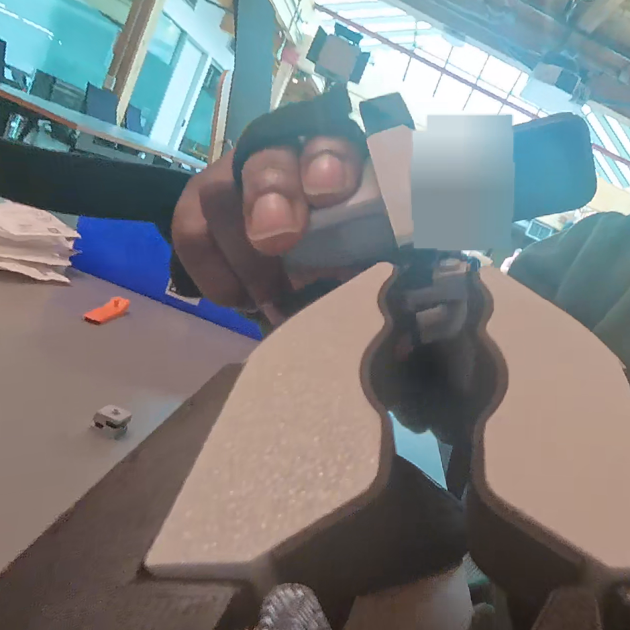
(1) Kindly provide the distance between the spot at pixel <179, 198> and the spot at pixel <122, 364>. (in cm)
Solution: Roughly 29.8 centimetres in a straight line.
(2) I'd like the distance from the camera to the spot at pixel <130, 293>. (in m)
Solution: 0.714 metres, roughly.
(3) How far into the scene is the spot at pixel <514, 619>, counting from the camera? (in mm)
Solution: Approximately 266 millimetres.
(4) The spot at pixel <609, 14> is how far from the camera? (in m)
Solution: About 3.917 metres from the camera.
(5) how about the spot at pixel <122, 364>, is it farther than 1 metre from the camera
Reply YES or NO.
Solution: NO
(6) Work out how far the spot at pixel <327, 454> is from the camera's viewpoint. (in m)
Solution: About 0.078 metres.
